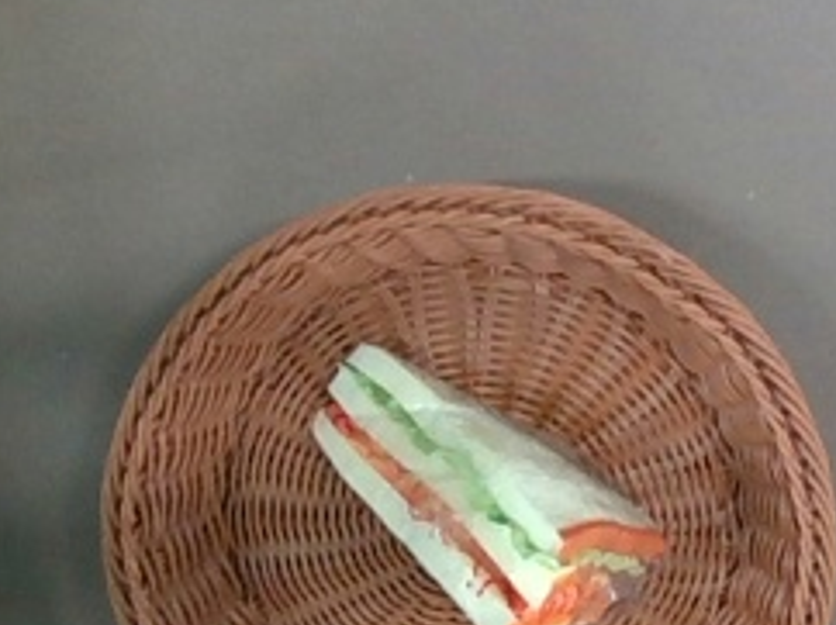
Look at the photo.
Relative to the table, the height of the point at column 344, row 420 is 3.1 cm.
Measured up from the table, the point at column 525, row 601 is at 11.5 cm.
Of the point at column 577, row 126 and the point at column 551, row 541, the point at column 551, row 541 is higher.
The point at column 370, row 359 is 3.0 cm above the table.
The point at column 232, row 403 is 2.6 cm above the table.
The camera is 55.6 cm above the table.
